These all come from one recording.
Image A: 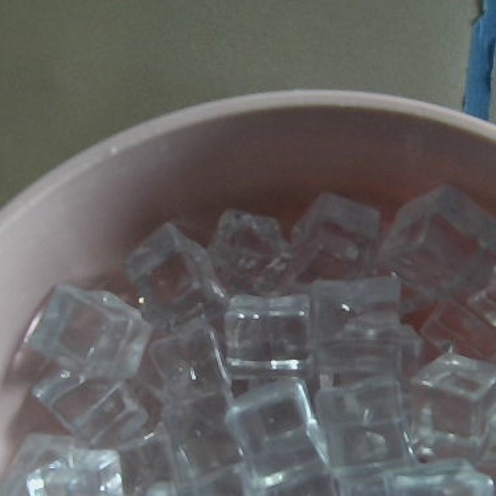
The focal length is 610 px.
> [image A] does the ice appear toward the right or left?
left
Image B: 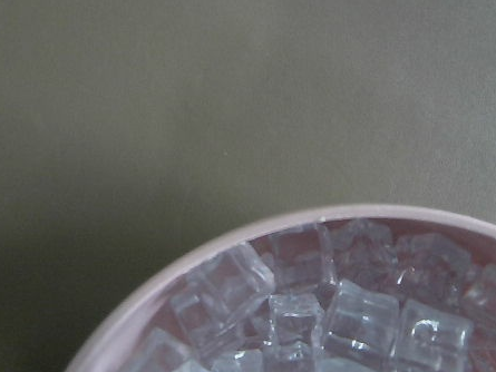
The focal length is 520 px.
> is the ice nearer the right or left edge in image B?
right
